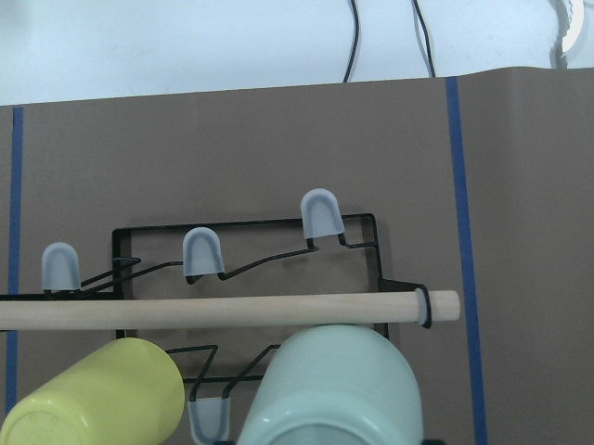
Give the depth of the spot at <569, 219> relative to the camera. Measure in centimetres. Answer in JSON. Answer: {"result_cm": 36.8}
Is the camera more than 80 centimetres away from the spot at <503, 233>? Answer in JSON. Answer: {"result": false}
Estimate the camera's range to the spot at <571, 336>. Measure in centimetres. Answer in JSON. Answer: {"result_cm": 35.9}
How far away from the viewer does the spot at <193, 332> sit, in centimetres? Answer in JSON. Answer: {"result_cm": 37.5}
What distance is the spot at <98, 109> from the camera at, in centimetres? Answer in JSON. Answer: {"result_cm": 40.2}
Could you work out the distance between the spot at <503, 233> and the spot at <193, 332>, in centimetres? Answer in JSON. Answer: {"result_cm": 28.1}
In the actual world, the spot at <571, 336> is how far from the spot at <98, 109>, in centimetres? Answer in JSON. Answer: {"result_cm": 46.2}
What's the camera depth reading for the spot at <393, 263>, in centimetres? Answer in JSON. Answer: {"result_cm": 37.2}
